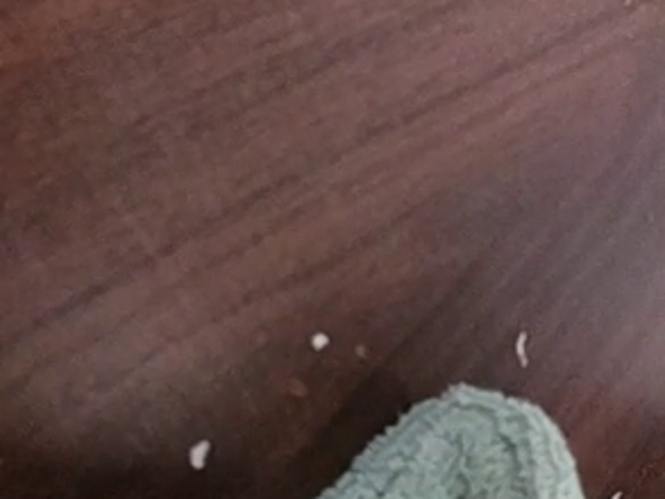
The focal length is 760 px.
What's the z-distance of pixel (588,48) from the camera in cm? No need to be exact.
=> 14
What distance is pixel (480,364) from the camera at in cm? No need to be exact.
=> 12
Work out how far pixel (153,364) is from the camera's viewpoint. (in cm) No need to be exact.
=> 8
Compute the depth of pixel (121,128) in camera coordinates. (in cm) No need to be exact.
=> 7
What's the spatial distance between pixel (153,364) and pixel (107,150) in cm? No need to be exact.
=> 2
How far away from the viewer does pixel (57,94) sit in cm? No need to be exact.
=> 7
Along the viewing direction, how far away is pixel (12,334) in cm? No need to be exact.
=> 7
